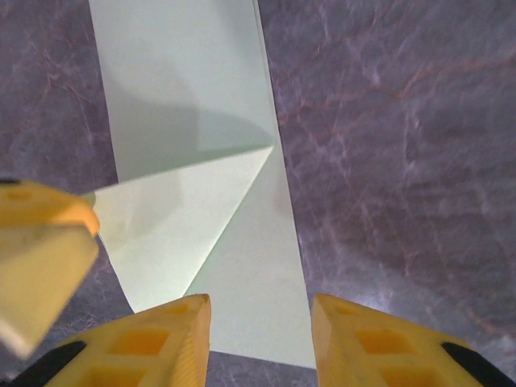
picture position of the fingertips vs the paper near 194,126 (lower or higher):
lower
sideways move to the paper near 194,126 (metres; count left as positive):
+0.03
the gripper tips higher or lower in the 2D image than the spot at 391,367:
higher
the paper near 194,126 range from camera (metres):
0.14
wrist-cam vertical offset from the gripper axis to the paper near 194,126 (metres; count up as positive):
+0.04
